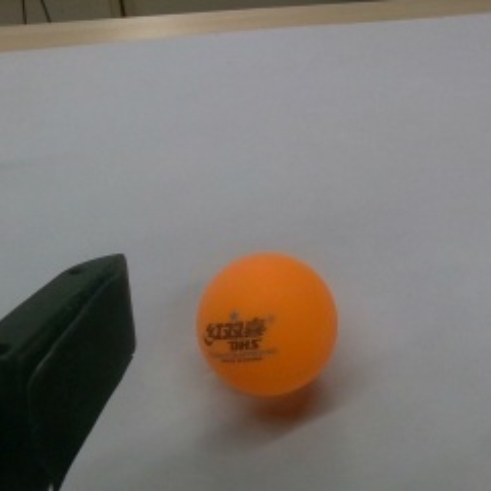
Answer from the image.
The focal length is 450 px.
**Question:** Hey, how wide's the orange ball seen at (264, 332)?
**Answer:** About 38mm.

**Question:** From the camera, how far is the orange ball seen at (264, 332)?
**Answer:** About 109mm.

